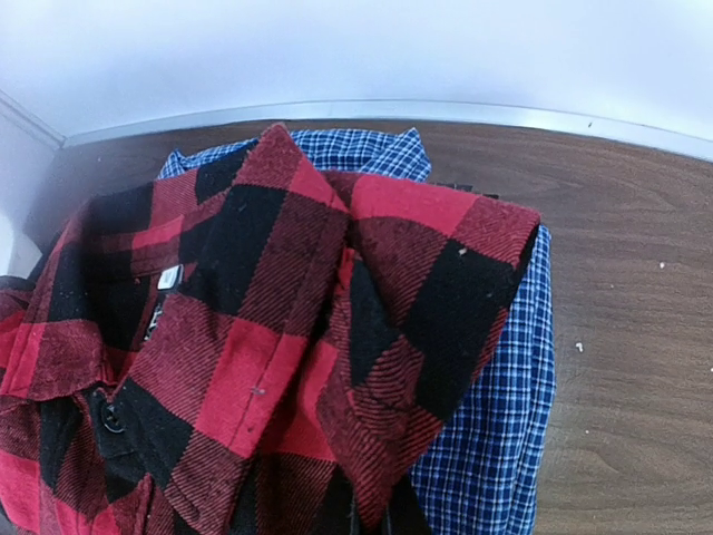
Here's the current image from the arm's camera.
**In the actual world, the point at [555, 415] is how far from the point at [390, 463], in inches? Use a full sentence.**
The actual distance between the point at [555, 415] and the point at [390, 463] is close to 7.1 in.

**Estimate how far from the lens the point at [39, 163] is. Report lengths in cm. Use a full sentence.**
The point at [39, 163] appears at a camera distance of 51.5 cm.

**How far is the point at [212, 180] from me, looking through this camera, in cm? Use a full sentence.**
Measured from the camera, the point at [212, 180] is 14.4 cm away.

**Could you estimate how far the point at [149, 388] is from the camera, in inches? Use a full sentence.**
Looking through the camera, the point at [149, 388] is about 3.6 in away.

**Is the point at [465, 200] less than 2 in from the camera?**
No.

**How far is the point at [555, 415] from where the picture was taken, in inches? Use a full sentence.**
Seen from the camera, the point at [555, 415] lies at a depth of 7.8 in.

